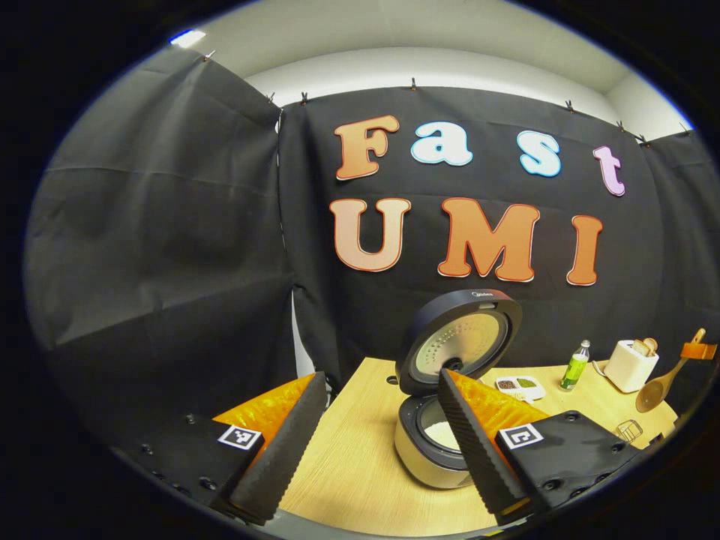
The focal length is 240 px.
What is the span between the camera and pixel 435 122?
757 millimetres

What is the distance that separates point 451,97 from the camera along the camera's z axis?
0.713 m

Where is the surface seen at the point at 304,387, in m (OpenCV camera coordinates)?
(-0.034, 0.079, 0.125)

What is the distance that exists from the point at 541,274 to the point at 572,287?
161mm

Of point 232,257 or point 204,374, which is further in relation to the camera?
point 232,257

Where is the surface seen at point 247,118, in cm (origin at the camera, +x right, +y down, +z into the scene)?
(-49.8, -72.8, 74.7)

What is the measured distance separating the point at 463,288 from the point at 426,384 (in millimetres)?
496

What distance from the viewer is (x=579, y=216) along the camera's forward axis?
23.02 inches

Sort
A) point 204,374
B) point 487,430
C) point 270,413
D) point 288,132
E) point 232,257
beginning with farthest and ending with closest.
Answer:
point 288,132
point 232,257
point 204,374
point 270,413
point 487,430

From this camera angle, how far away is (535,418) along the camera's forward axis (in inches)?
2.56

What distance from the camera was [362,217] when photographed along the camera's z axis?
91.2cm

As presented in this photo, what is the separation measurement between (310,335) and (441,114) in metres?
1.272

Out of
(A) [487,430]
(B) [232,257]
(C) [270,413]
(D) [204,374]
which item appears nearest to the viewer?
(A) [487,430]

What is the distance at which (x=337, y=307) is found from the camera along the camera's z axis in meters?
1.081

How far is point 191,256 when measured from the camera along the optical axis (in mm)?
564

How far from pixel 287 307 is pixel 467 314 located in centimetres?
85.9

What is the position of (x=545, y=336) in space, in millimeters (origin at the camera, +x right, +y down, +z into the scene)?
(701, 288, 679)

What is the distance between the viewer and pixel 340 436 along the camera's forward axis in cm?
44.8

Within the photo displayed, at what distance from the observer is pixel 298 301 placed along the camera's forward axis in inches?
42.40

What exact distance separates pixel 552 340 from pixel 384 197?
3.026 ft

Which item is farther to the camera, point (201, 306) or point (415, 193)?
point (415, 193)

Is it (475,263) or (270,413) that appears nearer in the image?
(270,413)

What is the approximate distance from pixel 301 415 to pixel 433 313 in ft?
0.876
